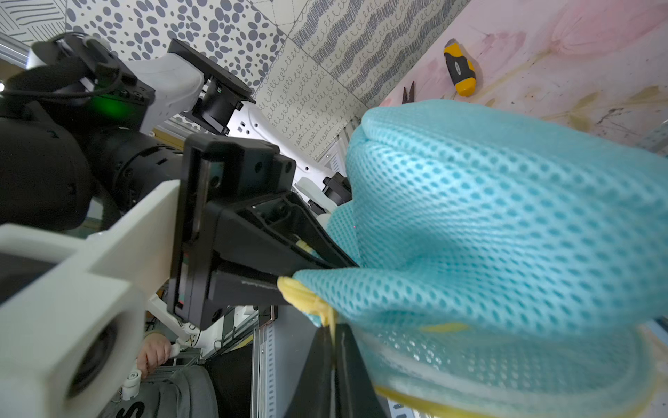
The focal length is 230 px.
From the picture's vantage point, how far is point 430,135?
0.075 m

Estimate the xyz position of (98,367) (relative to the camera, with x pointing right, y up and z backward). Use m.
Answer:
(-0.065, -0.042, -0.065)

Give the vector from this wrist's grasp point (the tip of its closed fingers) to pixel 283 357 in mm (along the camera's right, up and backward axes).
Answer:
(-123, -315, -502)

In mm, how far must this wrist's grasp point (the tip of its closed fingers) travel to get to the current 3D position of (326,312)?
10

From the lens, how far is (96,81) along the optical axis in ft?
0.528

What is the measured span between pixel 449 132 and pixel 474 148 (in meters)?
0.011

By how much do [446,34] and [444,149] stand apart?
58.9cm

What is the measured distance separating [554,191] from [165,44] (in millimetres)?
662

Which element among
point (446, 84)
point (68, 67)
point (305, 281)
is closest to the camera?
point (305, 281)

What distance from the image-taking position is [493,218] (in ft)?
0.197

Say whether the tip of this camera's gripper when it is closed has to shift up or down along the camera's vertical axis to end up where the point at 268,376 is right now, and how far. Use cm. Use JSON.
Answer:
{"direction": "down", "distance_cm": 37.2}

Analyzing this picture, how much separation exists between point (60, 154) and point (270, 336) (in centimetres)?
66.8

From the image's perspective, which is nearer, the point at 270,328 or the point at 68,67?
the point at 68,67

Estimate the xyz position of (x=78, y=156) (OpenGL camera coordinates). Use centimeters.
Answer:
(-13.5, 2.4, -12.5)

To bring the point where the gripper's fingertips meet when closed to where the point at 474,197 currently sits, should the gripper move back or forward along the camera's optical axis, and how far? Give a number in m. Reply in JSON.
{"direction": "back", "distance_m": 0.033}

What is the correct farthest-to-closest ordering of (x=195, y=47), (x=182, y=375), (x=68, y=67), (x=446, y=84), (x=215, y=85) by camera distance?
1. (x=182, y=375)
2. (x=195, y=47)
3. (x=446, y=84)
4. (x=215, y=85)
5. (x=68, y=67)

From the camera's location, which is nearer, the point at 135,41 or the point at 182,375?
the point at 135,41

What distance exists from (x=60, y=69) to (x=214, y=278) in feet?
0.553

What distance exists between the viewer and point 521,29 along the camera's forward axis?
0.384m

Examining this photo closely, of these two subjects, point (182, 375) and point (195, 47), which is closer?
point (195, 47)

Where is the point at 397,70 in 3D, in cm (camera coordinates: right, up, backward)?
(17.4, 32.5, -61.2)

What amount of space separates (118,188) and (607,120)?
484 mm

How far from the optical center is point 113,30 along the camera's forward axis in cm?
45.8

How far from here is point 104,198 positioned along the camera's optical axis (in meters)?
0.145

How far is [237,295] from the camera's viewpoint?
12.2cm

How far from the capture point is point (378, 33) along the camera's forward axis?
542mm

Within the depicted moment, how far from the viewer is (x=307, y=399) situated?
0.061 meters
